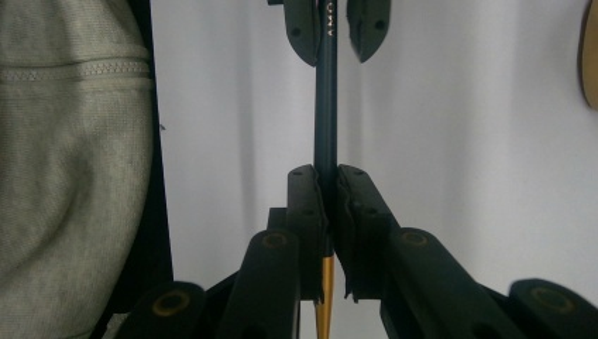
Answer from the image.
In this picture, how far from the camera is pixel (51, 187)?
Answer:
183 millimeters
How far from the camera would you say pixel (44, 26) is?
Answer:
183 millimeters
How far is pixel (557, 240) from where the picture was taken?
Answer:
184 millimeters
Which of pixel (492, 24) or pixel (116, 136) is the shorter distance from the camera?
Answer:
Pixel (492, 24)
How far is it from pixel (116, 136) over to pixel (492, 24)?
Answer:
233 millimeters
Estimate how far from the lens pixel (413, 164) is.
Answer:
176 millimeters
distance camera pixel (27, 177)
Answer:
179 millimeters
Any idea how far pixel (413, 164) is from pixel (27, 177)?
Answer:
226 millimeters
